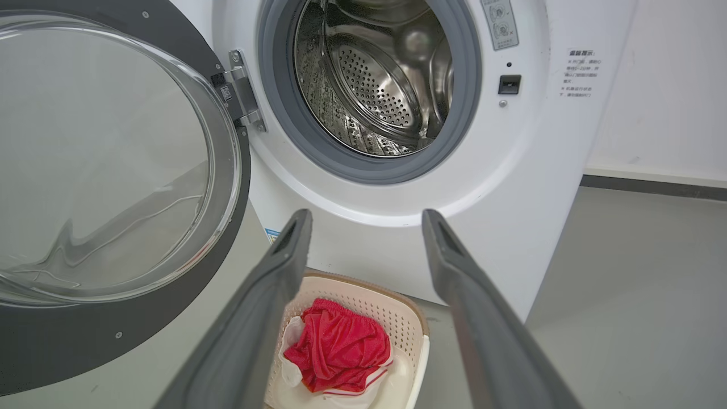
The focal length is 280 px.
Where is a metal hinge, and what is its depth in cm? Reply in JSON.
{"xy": [243, 111], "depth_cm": 49.8}
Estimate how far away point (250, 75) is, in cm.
47.9
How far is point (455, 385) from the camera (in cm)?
51.5
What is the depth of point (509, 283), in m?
0.49
